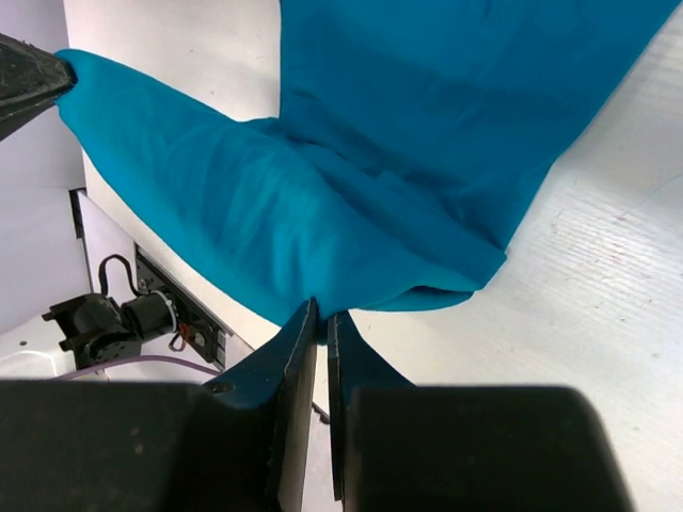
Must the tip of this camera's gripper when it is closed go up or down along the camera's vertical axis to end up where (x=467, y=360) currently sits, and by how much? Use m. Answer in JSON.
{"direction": "down", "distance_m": 0.055}

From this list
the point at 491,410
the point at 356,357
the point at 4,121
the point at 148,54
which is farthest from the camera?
the point at 148,54

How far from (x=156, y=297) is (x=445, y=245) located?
1.483 ft

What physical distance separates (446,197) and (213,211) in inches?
5.95

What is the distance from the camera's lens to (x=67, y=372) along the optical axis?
1.589 ft

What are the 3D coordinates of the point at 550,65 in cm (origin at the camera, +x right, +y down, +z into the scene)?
(10.6, -10.0, 21.0)

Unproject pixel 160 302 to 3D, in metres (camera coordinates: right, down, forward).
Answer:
(-0.249, 0.055, 0.572)

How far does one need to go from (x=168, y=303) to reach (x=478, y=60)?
497 millimetres

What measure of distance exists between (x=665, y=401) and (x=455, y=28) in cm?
23.9

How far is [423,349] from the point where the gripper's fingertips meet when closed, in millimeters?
201

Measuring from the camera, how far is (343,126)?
1.000ft

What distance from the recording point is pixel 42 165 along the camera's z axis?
2.220 ft

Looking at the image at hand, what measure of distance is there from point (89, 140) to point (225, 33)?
0.22 metres

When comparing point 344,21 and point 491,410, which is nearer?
point 491,410

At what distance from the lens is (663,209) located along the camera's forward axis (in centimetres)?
20.4

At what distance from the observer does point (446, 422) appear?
0.03 meters

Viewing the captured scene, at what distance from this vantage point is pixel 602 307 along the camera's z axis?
235 mm

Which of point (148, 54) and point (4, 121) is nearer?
point (4, 121)

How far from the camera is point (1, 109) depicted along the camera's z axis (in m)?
0.20

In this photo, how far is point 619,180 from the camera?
21.2 cm

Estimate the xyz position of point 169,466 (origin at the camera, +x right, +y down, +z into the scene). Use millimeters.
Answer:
(-13, 15, 30)

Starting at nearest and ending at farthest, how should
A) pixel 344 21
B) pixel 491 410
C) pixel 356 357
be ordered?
pixel 491 410, pixel 356 357, pixel 344 21

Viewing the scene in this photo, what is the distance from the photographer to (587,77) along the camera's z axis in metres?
0.20

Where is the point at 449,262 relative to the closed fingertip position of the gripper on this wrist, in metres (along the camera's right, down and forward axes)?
(0.073, -0.016, 0.109)

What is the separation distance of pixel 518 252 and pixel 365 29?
0.568ft

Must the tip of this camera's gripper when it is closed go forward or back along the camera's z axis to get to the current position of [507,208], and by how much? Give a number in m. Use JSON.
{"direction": "forward", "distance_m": 0.099}

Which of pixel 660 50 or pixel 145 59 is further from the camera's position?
pixel 145 59
